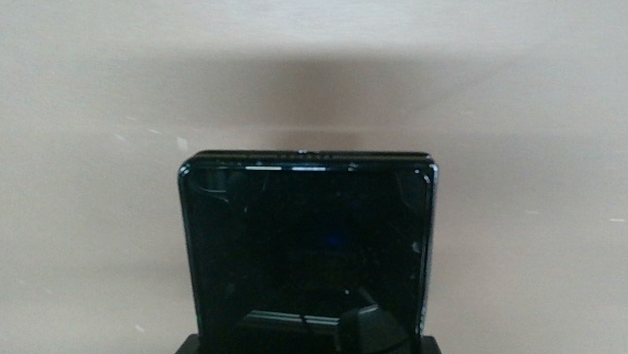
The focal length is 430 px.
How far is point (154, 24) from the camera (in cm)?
17.9
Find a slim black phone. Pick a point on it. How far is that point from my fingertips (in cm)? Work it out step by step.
Where the fingertips would meet: pixel (315, 352), depth ≈ 16.4 cm
Slim black phone: pixel (310, 244), depth ≈ 12.2 cm
Forward = object depth - fingertip depth = 12.2 - 16.4 = -4.2 cm
Right of the fingertips ≈ 0.1 cm
Down from the fingertips ≈ -4.6 cm
Straight-line distance = sqrt(forward^2 + right^2 + down^2) = sqrt((-4.2)^2 + 0.1^2 + (-4.6)^2) = 6.2 cm
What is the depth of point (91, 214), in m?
0.21
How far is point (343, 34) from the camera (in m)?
0.18
